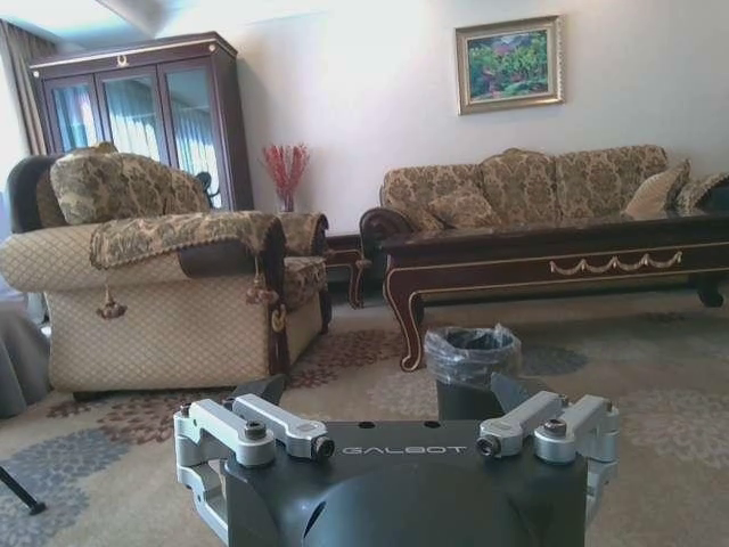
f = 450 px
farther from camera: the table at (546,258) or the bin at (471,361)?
The table.

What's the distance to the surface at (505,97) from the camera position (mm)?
About 3462 mm.

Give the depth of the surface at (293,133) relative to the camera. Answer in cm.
About 368.9 cm.

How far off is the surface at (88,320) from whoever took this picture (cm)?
About 163.3 cm.

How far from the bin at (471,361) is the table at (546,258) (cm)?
About 73.9 cm.

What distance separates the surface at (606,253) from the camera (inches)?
About 62.6 in.

